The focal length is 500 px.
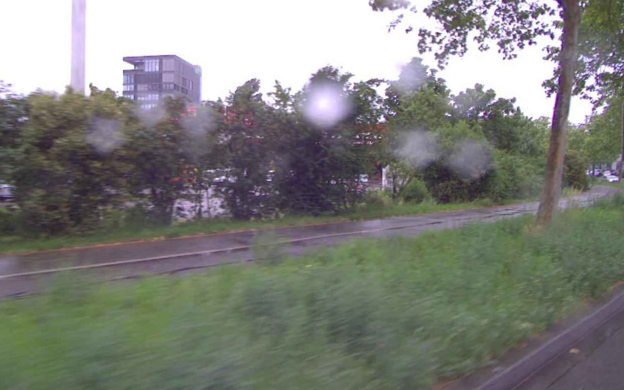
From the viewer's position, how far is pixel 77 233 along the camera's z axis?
31.9 ft

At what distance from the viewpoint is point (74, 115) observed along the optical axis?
31.7 feet

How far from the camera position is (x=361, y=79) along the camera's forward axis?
1753 cm

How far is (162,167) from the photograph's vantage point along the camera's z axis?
1263 centimetres

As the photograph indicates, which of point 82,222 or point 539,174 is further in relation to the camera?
point 539,174

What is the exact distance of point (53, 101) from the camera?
967 centimetres

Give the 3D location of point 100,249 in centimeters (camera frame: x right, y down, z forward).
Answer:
(-386, 98, 871)

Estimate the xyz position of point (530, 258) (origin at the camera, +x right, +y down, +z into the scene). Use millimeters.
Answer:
(3040, 848, 7553)

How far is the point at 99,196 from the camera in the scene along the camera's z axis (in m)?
10.1

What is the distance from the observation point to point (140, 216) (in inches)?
463

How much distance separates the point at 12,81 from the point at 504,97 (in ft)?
128

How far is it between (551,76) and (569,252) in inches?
772

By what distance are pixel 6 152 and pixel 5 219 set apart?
1926 mm

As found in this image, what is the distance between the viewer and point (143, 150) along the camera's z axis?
1094 centimetres

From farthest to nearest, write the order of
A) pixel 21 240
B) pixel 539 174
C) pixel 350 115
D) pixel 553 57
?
1. pixel 539 174
2. pixel 553 57
3. pixel 350 115
4. pixel 21 240

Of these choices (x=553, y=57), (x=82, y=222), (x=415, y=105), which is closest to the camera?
(x=82, y=222)

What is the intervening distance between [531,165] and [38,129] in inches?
1231

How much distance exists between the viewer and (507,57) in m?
15.1

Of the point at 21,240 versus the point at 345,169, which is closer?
the point at 21,240

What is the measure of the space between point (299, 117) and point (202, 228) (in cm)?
525

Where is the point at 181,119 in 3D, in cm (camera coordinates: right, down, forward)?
(-362, -203, 1338)

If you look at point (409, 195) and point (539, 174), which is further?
point (539, 174)

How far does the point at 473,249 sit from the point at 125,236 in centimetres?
676
